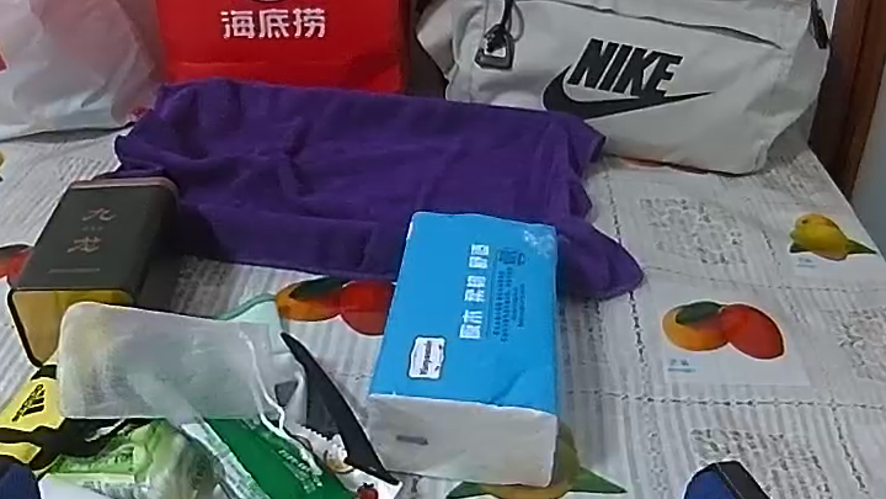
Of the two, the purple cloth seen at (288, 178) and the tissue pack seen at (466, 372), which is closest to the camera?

the tissue pack

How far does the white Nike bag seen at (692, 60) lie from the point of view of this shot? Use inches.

about 23.0in

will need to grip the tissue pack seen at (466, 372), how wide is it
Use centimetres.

about 8.4cm

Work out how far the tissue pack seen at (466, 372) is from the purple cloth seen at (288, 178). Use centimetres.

about 26.5cm

